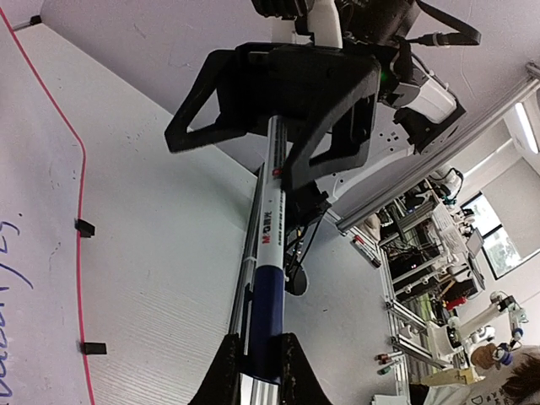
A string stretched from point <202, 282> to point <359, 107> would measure 37cm.
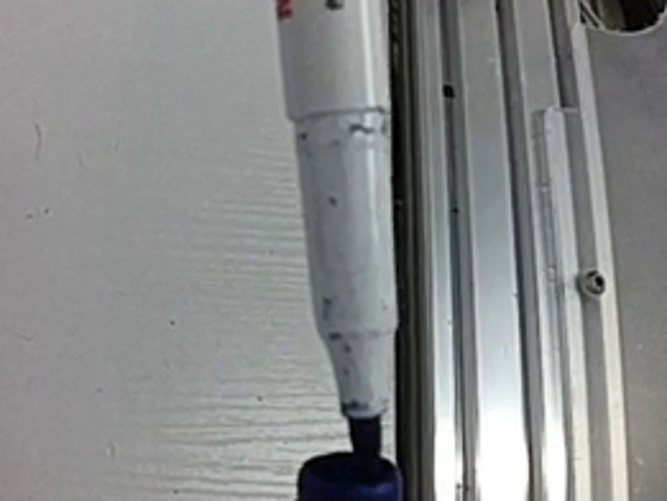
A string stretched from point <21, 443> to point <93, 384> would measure 3cm.
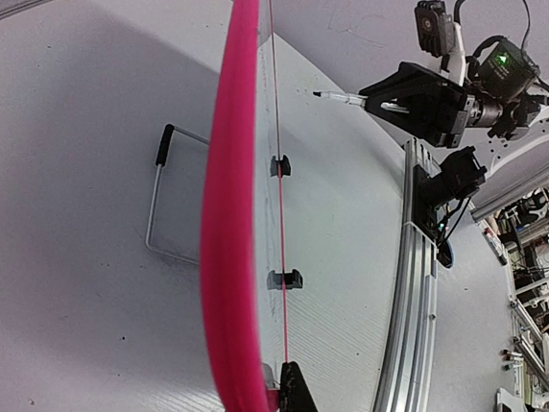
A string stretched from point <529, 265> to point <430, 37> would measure 307cm.
